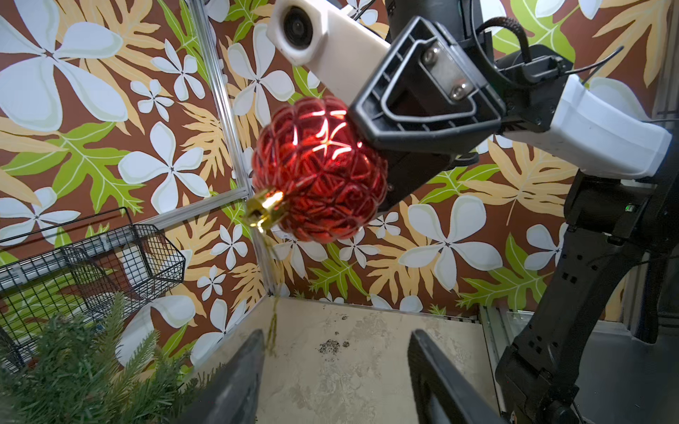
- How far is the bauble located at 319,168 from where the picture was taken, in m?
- Approximately 0.076 meters.
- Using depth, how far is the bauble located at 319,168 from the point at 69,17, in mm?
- Around 739 millimeters, point to point.
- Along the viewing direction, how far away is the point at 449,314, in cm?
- I'd estimate 71.6 centimeters.
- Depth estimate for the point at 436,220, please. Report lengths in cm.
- Close to 64.0 centimeters.
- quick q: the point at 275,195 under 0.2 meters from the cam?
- yes
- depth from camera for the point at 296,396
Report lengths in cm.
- The depth is 52.1 centimeters.
